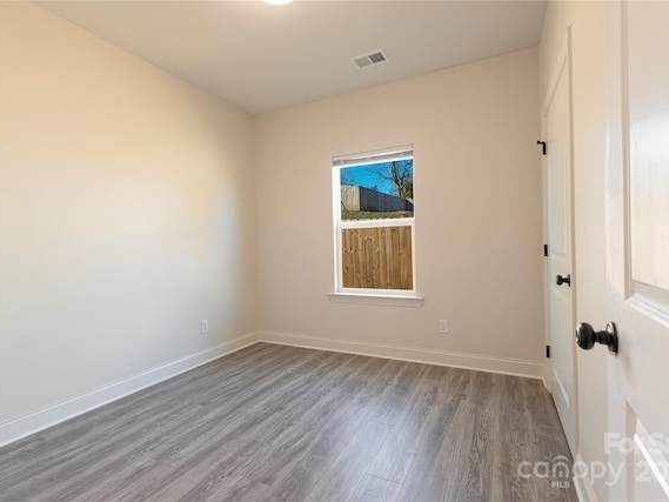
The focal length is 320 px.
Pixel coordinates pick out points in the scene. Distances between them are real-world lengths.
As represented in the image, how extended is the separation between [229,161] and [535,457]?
3.70 metres

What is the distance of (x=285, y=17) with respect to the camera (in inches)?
91.0

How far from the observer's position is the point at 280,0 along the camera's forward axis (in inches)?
83.4

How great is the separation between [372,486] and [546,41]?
3017mm

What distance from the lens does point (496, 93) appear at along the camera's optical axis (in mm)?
2748

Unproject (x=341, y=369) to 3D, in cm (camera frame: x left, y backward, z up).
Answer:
(-7, -300, -111)

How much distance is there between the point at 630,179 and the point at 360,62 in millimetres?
2799

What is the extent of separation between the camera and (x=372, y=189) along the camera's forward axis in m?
3.50

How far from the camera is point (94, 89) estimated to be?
8.29 ft

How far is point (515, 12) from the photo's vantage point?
221 cm

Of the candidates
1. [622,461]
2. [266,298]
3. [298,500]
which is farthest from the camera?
[266,298]

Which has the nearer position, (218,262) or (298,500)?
(298,500)

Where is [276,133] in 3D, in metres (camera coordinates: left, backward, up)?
(0.68, -3.88, 1.41)

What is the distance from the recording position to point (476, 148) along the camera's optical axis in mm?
2837

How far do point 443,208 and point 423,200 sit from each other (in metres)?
0.21

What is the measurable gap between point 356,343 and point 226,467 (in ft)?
6.22

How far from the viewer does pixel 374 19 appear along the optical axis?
232cm

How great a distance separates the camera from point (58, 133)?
2.33 m

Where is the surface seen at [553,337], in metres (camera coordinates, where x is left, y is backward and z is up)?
(-1.56, -2.21, -0.62)

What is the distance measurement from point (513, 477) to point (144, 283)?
9.67ft

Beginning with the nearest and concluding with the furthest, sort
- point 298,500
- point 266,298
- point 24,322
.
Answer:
1. point 298,500
2. point 24,322
3. point 266,298

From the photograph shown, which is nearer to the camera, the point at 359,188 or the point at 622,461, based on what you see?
the point at 622,461
